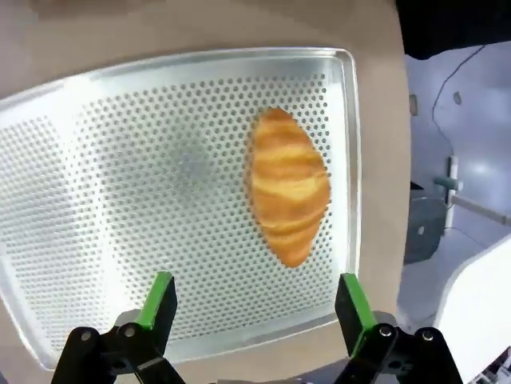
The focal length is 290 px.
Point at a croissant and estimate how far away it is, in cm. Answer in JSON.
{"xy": [290, 187], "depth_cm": 22.3}
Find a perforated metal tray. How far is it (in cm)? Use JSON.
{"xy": [123, 158], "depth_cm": 22.9}
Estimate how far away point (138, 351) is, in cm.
7.9
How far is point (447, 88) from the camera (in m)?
1.332
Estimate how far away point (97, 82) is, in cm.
20.6
